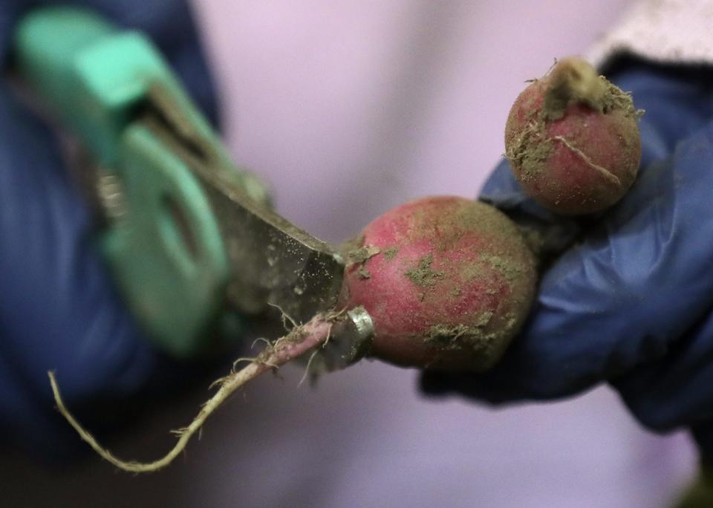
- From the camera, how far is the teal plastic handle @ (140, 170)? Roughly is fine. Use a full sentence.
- The distance between the camera and the teal plastic handle @ (140, 170) comes out to 9in.
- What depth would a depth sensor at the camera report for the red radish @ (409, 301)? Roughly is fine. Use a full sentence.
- In camera coordinates, the red radish @ (409, 301) has a depth of 7in.
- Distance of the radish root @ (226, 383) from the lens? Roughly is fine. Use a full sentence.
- In camera coordinates, the radish root @ (226, 383) has a depth of 7in.
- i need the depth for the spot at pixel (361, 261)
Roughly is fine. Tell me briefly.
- The spot at pixel (361, 261) is at a depth of 7in.
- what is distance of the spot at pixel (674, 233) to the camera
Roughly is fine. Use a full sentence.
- The image puts the spot at pixel (674, 233) at a depth of 7in.
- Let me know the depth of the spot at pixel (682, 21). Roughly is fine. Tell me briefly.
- The scene depth at the spot at pixel (682, 21) is 9in.
